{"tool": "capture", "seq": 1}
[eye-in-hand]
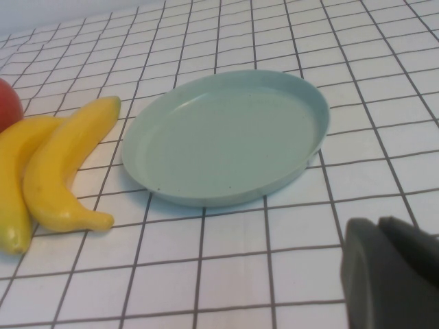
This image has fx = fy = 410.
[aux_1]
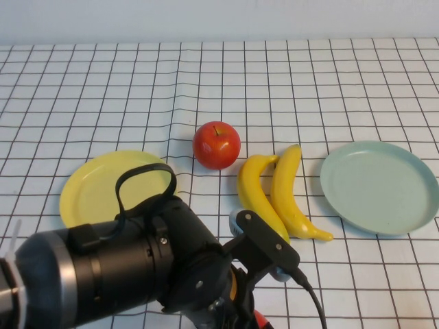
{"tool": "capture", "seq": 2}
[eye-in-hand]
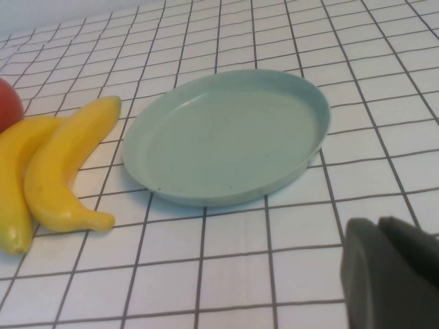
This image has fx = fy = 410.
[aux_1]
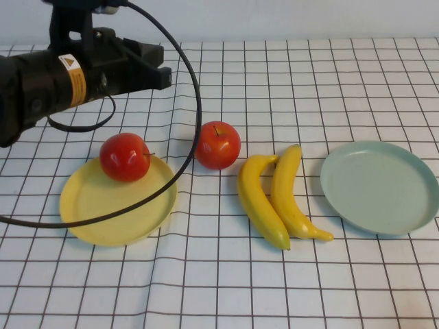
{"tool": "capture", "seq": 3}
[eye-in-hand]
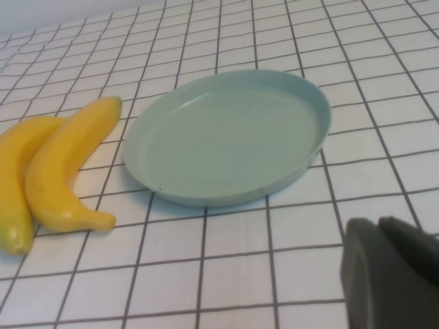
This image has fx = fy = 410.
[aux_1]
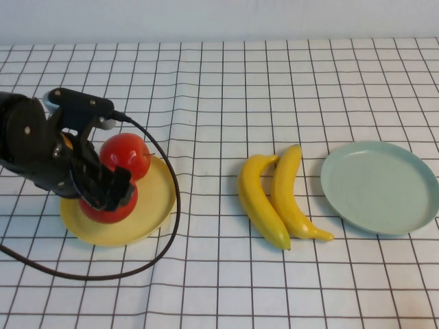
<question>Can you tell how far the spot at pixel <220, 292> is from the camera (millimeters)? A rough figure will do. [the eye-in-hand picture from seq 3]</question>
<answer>about 282 millimeters</answer>
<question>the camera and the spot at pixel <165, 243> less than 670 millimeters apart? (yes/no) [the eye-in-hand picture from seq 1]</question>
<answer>yes</answer>
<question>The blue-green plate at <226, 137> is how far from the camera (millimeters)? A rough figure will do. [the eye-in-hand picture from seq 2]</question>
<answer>about 407 millimeters</answer>
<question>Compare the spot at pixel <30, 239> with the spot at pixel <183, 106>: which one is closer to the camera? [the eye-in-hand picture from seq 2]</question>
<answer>the spot at pixel <30, 239></answer>
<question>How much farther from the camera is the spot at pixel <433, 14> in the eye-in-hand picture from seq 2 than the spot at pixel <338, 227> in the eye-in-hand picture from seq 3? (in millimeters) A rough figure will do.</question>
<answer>211 millimeters</answer>
